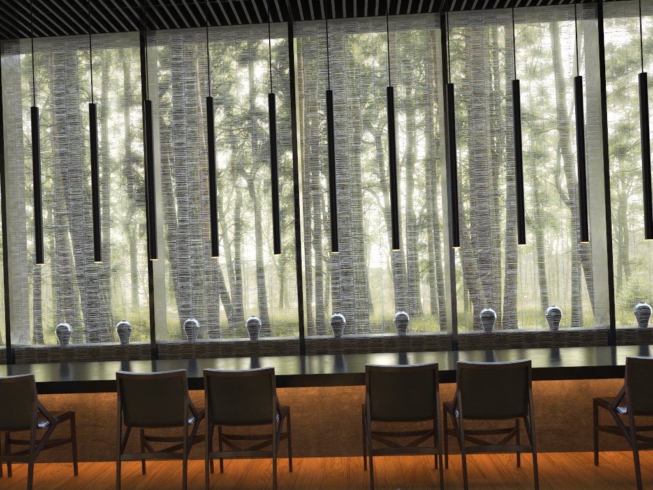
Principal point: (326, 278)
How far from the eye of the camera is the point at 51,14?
17.5 ft

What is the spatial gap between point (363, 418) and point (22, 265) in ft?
13.1

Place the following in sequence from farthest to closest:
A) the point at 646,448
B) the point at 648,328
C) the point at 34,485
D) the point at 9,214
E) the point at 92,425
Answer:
1. the point at 9,214
2. the point at 648,328
3. the point at 92,425
4. the point at 34,485
5. the point at 646,448

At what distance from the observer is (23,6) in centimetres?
508

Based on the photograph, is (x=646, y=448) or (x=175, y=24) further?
(x=175, y=24)

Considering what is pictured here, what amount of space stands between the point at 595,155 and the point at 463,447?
3477 mm

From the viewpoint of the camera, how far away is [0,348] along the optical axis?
587 cm

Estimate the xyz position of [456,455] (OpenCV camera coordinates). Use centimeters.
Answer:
(99, 134, 428)

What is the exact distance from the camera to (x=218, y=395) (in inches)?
144

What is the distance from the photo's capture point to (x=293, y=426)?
4.37m

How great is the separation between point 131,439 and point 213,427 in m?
1.06

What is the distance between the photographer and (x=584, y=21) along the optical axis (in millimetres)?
5738

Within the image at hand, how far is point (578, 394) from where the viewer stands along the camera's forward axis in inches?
168

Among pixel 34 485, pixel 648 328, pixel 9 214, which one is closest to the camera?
pixel 34 485

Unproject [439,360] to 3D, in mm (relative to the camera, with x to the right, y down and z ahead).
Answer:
(885, 647, 4437)

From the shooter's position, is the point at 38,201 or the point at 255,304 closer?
the point at 38,201

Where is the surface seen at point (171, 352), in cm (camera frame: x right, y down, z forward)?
(-157, 75, 572)

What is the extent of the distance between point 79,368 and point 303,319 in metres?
2.06

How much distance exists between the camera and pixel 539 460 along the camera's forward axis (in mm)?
4102

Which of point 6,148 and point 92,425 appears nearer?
point 92,425

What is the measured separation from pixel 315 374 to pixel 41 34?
4542 millimetres

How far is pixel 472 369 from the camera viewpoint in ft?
11.5

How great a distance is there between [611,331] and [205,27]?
496cm
